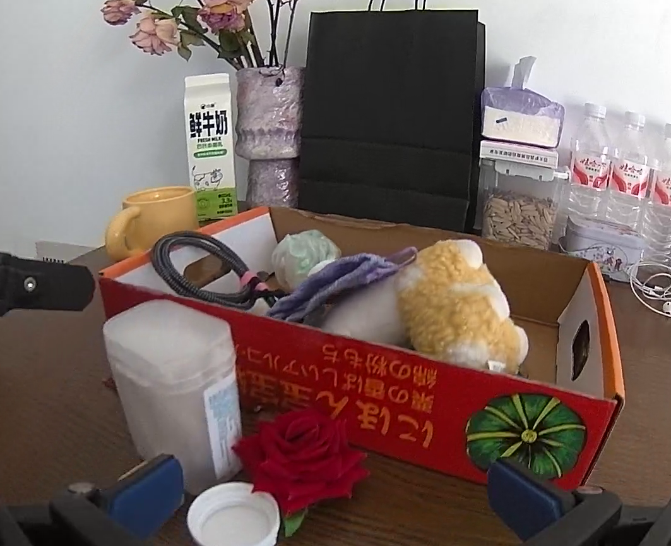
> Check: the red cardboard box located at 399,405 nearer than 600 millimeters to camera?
Yes.
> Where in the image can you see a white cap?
233,523
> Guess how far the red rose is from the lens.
198 millimeters.
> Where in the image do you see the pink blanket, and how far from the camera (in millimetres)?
Can't see any pink blanket.
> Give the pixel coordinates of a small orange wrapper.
No small orange wrapper in this image.
